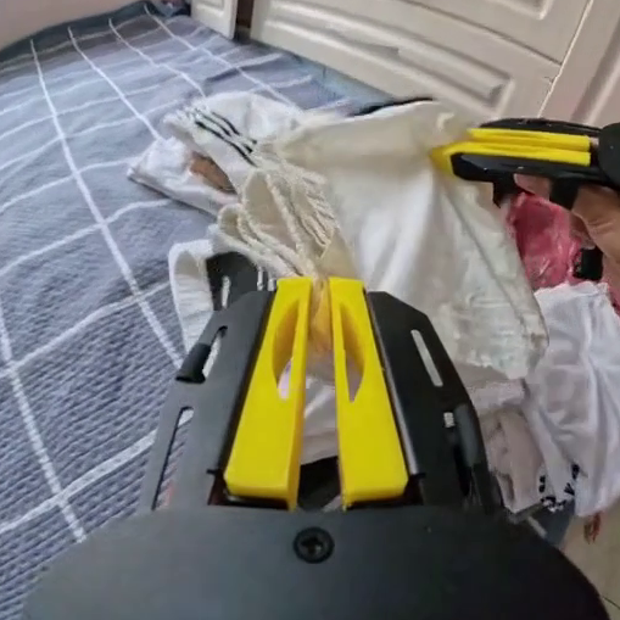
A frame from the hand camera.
Of the spot at pixel <493, 100> and the spot at pixel <546, 243>, the one sitting further away is the spot at pixel <493, 100>.
Comparing the spot at pixel <199, 211> and the spot at pixel <150, 310>, the smaller distance from the camera belongs to the spot at pixel <150, 310>.
As for the spot at pixel <105, 279> and the spot at pixel <95, 443>, the farther away is the spot at pixel <105, 279>.
The direct distance between the spot at pixel <199, 211> and the spot at pixel <150, 310> works out to 7 inches.
